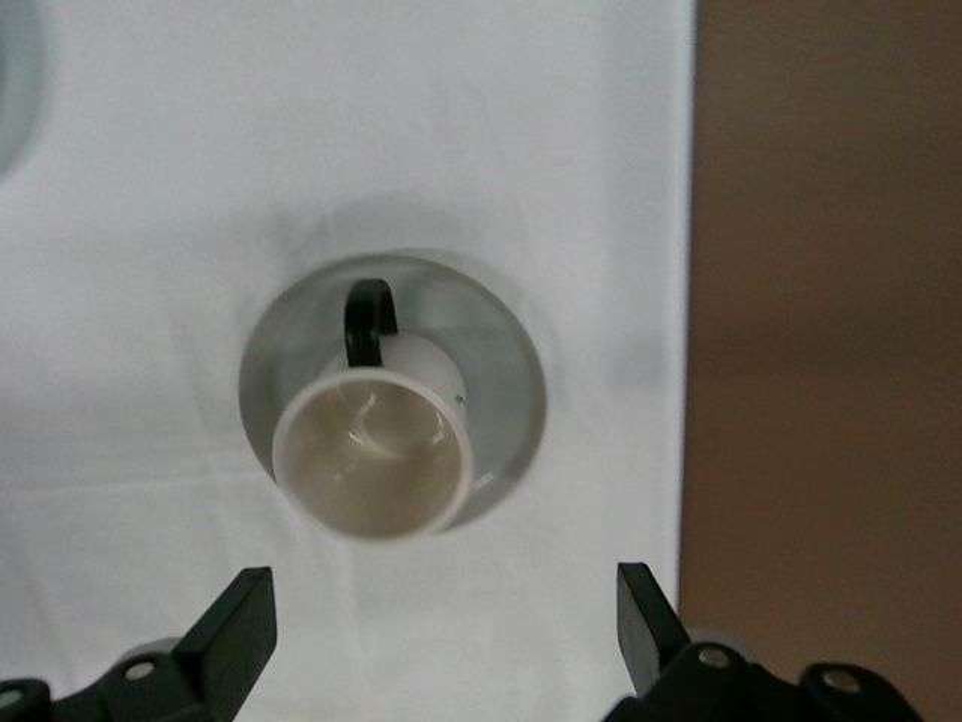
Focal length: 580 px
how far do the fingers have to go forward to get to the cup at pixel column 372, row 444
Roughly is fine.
20 cm

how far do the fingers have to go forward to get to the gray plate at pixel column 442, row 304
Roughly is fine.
18 cm

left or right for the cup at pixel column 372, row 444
Left

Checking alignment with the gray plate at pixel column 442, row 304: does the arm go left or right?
Left

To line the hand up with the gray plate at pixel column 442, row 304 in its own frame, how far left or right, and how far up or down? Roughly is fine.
1 cm left and 7 cm up

